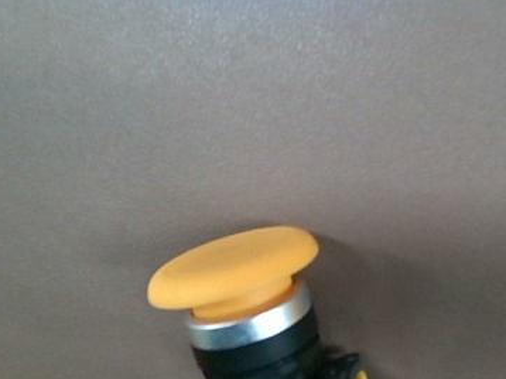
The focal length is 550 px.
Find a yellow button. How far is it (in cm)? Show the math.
Pixel: (238, 276)
Opposite edges: (151, 302), (317, 252)
Size in pixels = √((317 - 151)² + (302 - 252)²) = 173 px
True size ≈ 3.8 cm
Distance from the camera = focal length × true size / size in pixels = 550 × 3.8 / 173 = 12.1 cm
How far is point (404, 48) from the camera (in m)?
0.13
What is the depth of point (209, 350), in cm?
11.5
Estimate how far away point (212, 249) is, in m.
0.13
